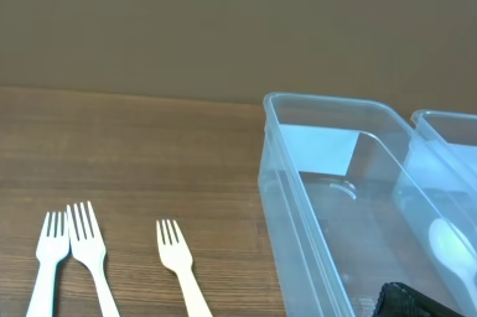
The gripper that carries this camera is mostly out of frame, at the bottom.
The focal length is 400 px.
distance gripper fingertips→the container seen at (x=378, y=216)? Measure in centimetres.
37.2 centimeters

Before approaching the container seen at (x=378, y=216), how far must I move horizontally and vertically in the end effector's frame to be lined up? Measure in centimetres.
right 19.4 centimeters and down 16.1 centimeters

